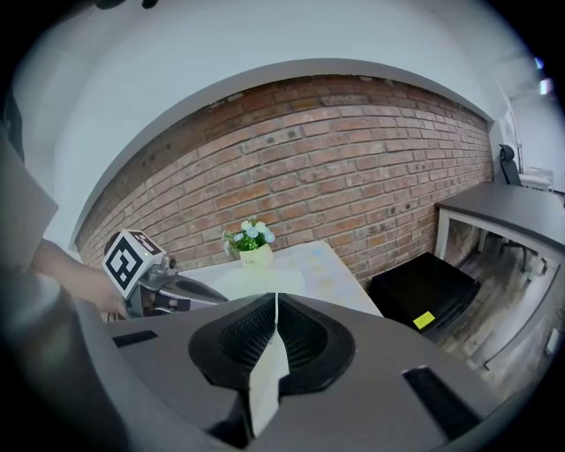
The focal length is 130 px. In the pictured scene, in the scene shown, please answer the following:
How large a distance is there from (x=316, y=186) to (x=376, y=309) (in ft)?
1.46

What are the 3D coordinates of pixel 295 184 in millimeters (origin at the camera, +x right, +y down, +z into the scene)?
(60, -170, 507)

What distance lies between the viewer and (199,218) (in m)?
0.55

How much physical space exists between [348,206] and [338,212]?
5.1 cm

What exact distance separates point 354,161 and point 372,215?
0.821ft

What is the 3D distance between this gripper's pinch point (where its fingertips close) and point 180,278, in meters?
0.19

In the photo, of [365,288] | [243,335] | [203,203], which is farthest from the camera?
[365,288]

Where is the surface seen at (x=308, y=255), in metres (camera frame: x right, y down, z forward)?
(0.103, 0.102, 0.473)

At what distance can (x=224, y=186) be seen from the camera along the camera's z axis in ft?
1.68

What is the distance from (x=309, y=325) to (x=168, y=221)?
757 millimetres

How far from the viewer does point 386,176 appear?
485 millimetres

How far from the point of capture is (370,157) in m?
0.47

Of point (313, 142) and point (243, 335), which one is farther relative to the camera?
point (313, 142)

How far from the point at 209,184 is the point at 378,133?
0.77 meters

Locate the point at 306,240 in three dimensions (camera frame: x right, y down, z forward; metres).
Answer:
(0.115, 0.056, 0.565)

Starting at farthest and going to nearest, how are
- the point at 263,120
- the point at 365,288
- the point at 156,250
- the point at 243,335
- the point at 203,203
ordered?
the point at 365,288, the point at 203,203, the point at 263,120, the point at 156,250, the point at 243,335

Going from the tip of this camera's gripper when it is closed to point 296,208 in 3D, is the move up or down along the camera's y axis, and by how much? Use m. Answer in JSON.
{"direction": "up", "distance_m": 0.128}

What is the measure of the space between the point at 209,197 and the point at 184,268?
42.2 centimetres

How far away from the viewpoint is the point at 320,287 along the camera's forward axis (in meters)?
0.31

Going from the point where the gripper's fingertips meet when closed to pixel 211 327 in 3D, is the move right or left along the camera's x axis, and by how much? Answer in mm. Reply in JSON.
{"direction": "left", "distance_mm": 25}

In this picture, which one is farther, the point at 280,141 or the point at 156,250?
the point at 280,141

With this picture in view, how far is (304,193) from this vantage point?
0.52 metres

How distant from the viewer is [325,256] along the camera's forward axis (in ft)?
1.42

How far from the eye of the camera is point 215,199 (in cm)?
52.4

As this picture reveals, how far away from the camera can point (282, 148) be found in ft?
1.55

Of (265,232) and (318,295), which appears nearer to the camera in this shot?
(318,295)

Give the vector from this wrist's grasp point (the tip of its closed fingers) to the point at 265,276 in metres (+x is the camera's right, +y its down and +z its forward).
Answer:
(-0.029, 0.067, 0.207)
